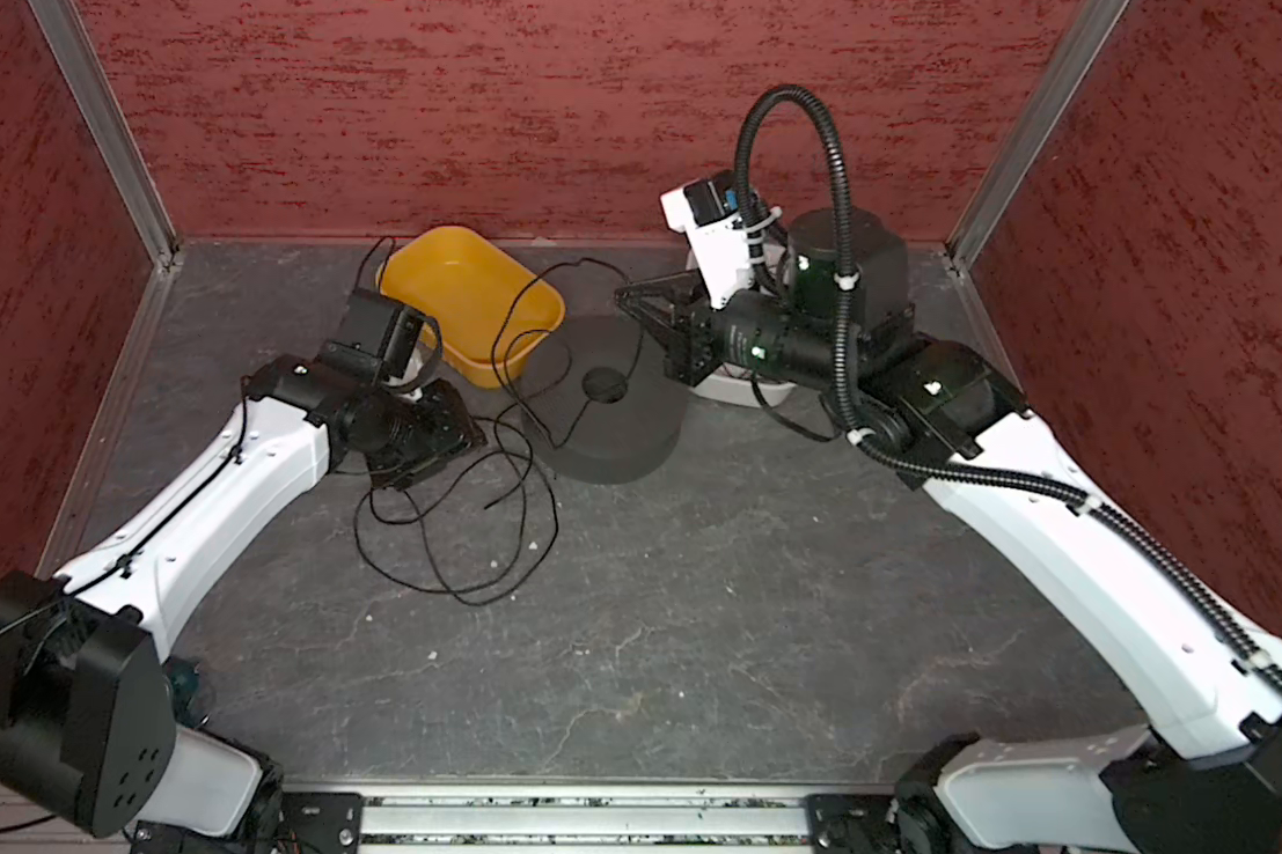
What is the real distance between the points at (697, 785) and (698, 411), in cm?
42.3
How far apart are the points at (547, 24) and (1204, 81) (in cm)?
67.7
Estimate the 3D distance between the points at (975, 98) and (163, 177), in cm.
109.7
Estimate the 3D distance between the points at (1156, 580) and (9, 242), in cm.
104.1
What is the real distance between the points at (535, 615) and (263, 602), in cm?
29.4
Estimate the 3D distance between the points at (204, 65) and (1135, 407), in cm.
115.5
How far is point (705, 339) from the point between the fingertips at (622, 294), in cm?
10.3
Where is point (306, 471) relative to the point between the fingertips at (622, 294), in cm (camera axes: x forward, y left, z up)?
-11.9, 22.9, -12.5
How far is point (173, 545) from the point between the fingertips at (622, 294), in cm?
38.3
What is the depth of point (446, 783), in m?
0.808
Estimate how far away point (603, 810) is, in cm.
78.8
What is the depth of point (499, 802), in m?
0.793
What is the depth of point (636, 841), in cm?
77.1
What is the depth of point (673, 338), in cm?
64.7
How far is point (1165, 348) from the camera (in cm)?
88.2
